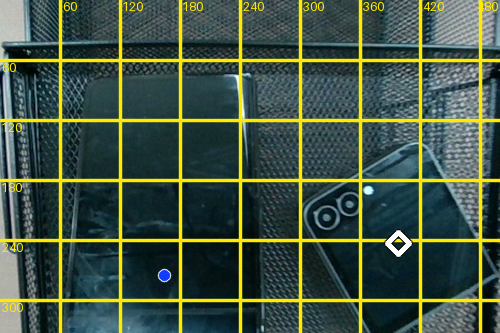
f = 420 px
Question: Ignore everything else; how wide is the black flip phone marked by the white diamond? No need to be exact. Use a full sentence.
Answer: The black flip phone marked by the white diamond is roughly 7 cm across.

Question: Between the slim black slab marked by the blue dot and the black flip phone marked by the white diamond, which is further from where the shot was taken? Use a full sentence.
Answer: Comparing the slim black slab marked by the blue dot and the black flip phone marked by the white diamond, the more distant object is the black flip phone.

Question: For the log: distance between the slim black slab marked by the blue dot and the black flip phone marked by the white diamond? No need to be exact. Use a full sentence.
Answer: The distance of the slim black slab marked by the blue dot from the black flip phone marked by the white diamond is about 13 cm.

